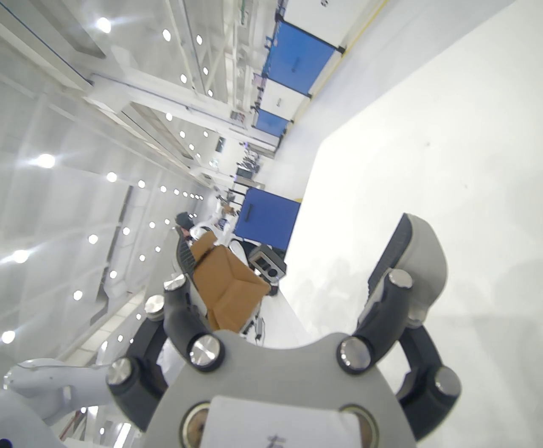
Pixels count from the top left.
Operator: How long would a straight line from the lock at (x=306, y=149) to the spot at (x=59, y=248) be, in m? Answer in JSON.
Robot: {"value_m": null}
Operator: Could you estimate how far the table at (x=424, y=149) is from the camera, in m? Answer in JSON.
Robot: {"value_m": 0.3}
